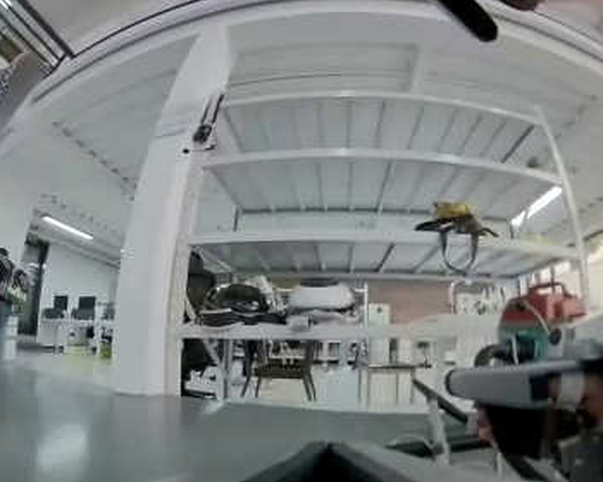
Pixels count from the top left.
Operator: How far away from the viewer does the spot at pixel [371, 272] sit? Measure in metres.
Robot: 1.628
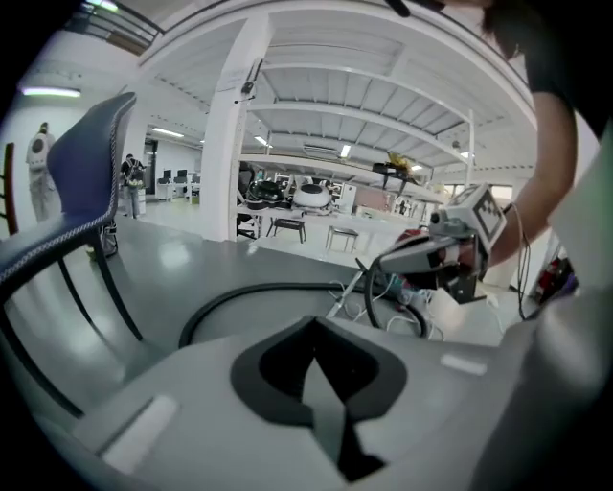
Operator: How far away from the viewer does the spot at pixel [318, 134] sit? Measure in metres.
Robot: 1.317
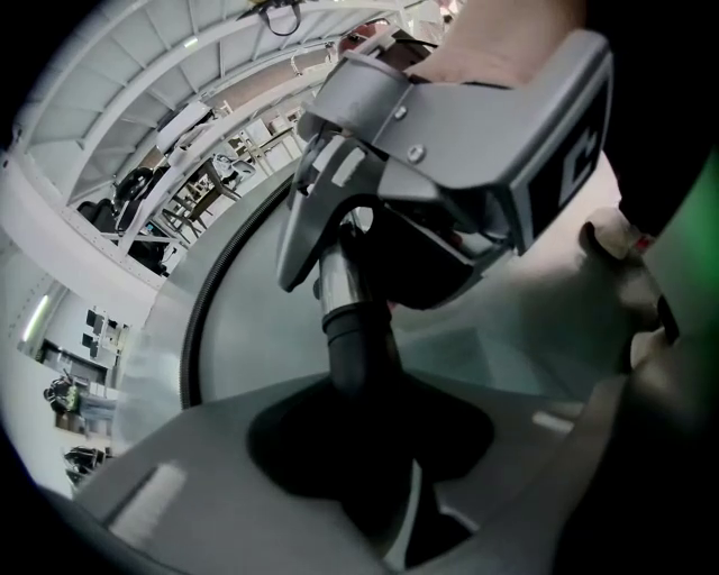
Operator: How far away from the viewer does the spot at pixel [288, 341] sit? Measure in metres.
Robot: 0.223
